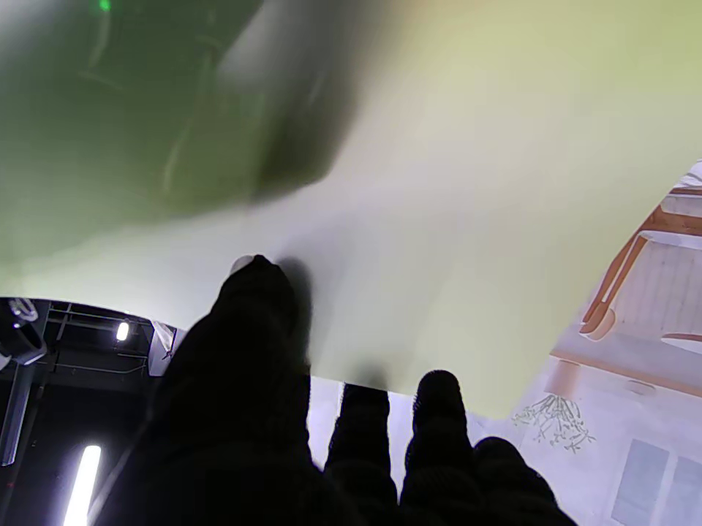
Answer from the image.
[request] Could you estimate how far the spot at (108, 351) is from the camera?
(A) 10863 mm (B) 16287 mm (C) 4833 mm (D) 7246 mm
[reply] C
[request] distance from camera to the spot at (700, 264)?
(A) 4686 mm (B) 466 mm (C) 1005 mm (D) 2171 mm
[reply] B
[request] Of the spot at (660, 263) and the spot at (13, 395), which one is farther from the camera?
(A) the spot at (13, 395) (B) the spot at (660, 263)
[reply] A
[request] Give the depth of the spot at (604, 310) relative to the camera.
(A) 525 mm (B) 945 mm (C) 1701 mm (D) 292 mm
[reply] A
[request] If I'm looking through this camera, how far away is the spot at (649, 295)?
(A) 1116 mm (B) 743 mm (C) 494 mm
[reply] C
